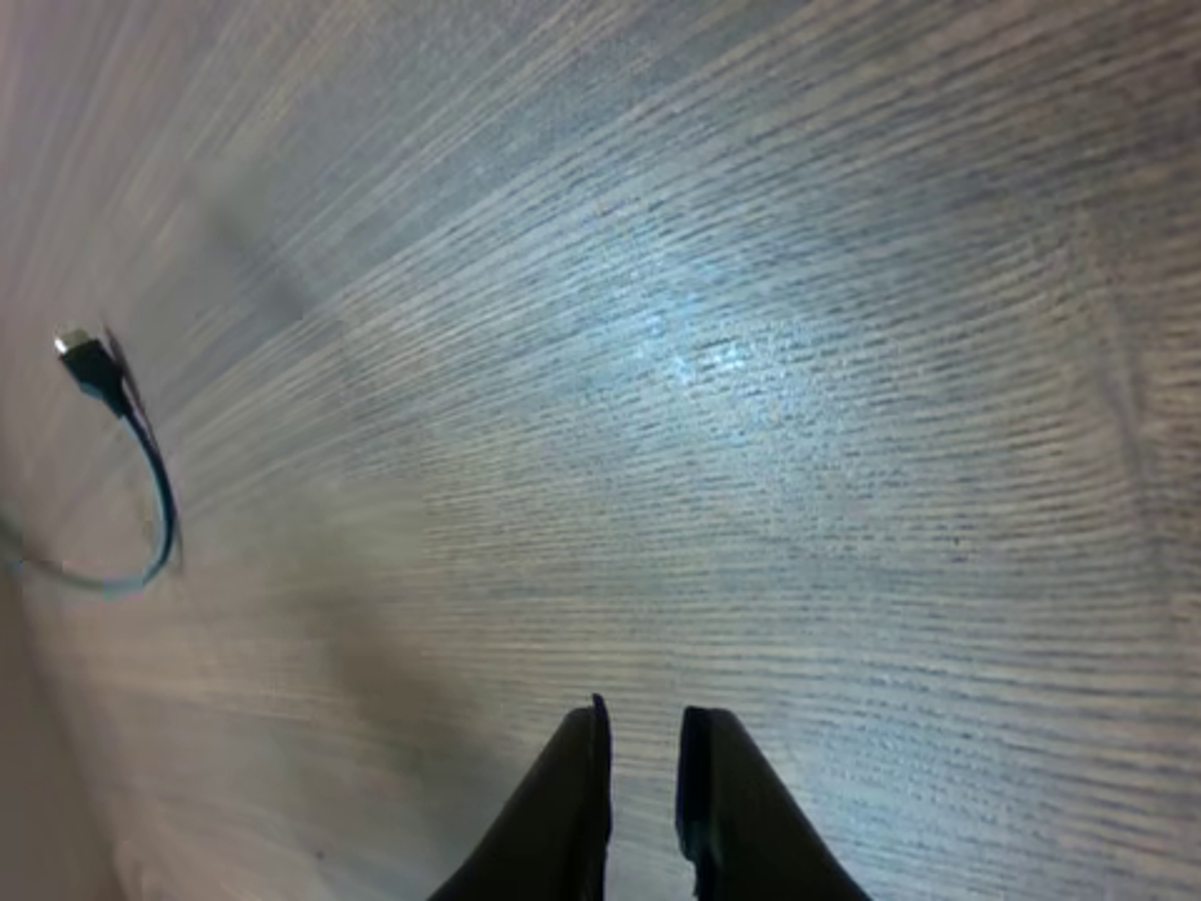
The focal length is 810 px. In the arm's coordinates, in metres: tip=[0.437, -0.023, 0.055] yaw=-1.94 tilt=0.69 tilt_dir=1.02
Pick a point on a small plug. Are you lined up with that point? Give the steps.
Small plug: at (101, 364)
Spot straight below the gripper: (892, 556)
Gap right in the image ≈ -0.438 m
Gap up in the image ≈ -0.025 m (measured parallel to the ground, though from here the point appears above the landing spot)
Image right, in the arm's axes = (cos(yaw), sin(yaw)) = (cos(-1.94), sin(-1.94)) = (-0.361, -0.933)
Image up, in the arm's axes = (-sin(yaw), cos(yaw)) = (0.933, -0.361)
Move = gap right × image right + gap up × image up = -0.438 × (-0.361, -0.933) + (-0.025) × (0.933, -0.361) = (0.135, 0.418) m
Target = tip + move = (0.437, -0.023) + (0.135, 0.418) = (0.572, 0.395) m
Length of the move = √(0.135² + 0.418²) = 0.439 m
Lined up (within 0.02 m)? 0.439 ≥ 0.02, so no
